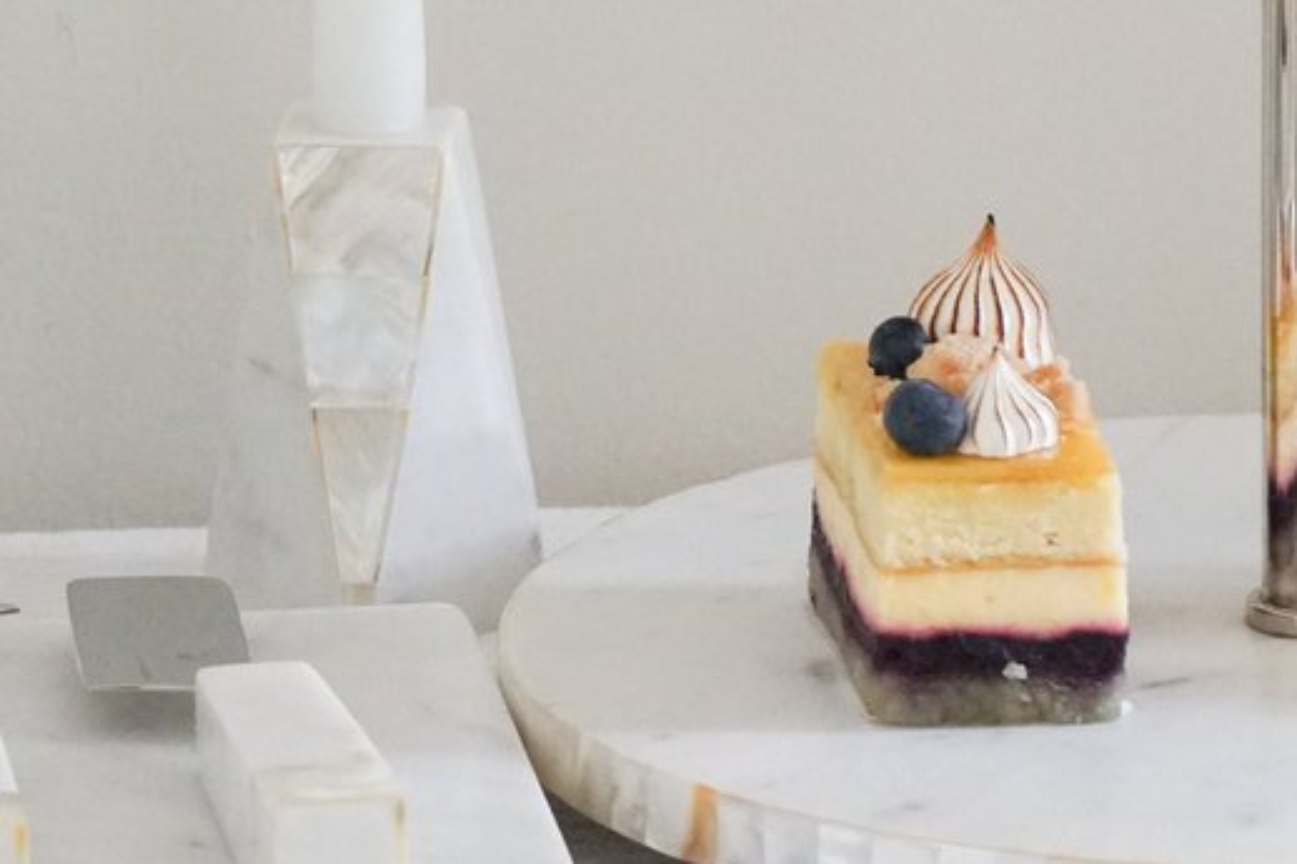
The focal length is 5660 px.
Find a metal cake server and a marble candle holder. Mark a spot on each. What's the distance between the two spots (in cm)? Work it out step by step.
Metal cake server: pixel (151, 629), depth: about 119.6 cm
Marble candle holder: pixel (374, 384), depth: about 126.1 cm
Offset in the image plane: about 6.2 cm
Depth offset = 126.1 - 119.6 = 6.5 cm
Straight-line distance = sqrt(offset in the image plane^2 + depth offset^2) = sqrt(6.2^2 + 6.5^2) = 9.0 cm
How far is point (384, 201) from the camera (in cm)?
125.9
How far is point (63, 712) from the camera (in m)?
1.18
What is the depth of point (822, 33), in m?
1.46
